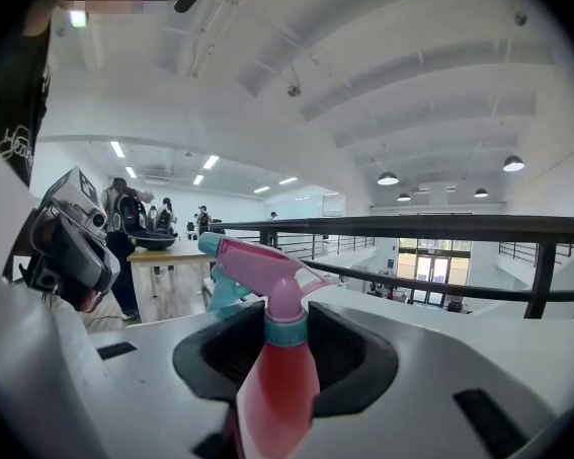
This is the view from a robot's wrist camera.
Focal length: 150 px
Estimate the true distance between the surface at (338,151) and the surface at (169,118).
(1) 1.52 m
(2) 2.68 m
(3) 8.41 m
(4) 4.75 m
4
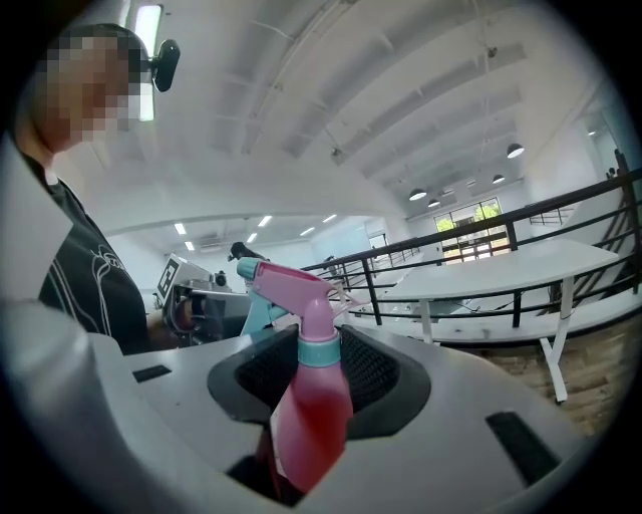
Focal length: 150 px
Estimate the true distance between the surface at (259,215) and the surface at (354,174).
(1) 1.54 m
(2) 2.40 m
(3) 3.72 m
3
